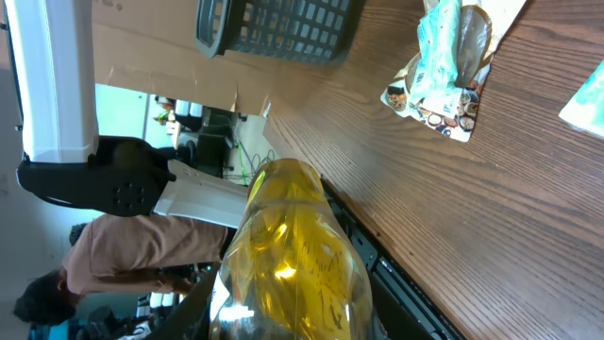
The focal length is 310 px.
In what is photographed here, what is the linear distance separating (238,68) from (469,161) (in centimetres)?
86.4

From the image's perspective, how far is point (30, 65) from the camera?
0.870ft

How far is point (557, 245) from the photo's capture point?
0.31 meters

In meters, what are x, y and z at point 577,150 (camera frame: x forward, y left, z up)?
(0.303, -0.277, 0.018)

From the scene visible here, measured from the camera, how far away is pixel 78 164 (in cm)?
31.5

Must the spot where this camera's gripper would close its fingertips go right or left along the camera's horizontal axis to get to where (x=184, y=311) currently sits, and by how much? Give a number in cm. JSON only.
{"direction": "left", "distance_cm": 2.8}

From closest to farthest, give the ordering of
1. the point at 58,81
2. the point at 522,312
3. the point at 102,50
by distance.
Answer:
the point at 58,81 → the point at 522,312 → the point at 102,50

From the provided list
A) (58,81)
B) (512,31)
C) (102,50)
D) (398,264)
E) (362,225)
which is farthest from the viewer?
(102,50)

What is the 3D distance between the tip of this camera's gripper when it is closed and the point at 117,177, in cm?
31.0

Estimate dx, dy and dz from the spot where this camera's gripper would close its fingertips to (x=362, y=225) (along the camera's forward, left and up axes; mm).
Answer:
(465, -116, -68)

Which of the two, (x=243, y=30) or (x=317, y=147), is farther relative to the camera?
(x=317, y=147)

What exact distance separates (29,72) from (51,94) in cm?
2.3

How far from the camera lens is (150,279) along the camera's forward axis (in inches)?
58.81

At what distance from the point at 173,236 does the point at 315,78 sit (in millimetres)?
1092

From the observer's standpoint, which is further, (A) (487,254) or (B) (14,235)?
(B) (14,235)

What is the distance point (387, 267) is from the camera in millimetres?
480

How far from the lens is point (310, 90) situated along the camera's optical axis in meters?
0.77

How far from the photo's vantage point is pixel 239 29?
564mm

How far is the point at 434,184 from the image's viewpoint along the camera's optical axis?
440 mm

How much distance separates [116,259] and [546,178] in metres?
1.59

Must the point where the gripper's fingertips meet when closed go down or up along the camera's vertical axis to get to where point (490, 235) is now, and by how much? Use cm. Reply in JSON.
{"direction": "down", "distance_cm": 4.6}

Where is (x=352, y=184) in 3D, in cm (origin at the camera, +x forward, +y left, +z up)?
(59.6, -10.3, -3.1)

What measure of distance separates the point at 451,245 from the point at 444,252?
0.02 metres

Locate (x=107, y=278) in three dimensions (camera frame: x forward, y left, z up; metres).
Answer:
(1.399, 0.886, -0.504)

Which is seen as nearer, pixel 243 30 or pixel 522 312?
pixel 522 312

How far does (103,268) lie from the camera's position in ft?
4.53

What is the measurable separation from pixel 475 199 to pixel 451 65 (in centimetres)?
16.9
